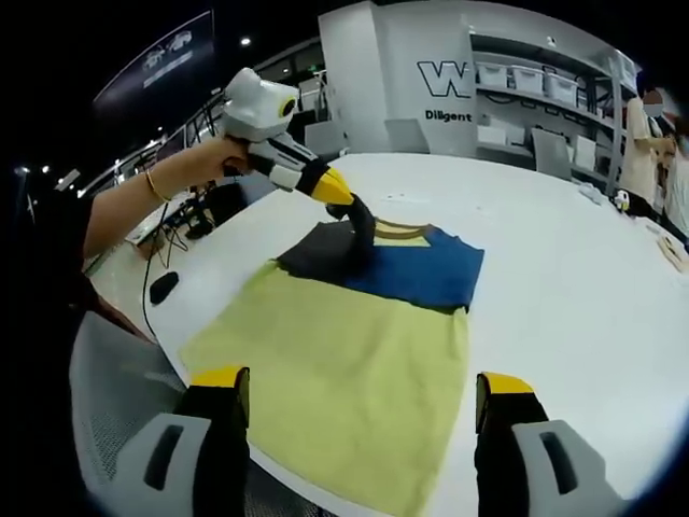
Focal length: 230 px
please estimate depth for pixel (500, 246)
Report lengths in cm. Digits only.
35.3
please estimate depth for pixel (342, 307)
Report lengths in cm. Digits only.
30.0
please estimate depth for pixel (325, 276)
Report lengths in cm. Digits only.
34.8
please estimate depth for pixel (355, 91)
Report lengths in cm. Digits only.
196.9
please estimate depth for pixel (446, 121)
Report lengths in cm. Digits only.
203.3
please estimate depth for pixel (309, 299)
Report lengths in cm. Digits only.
31.8
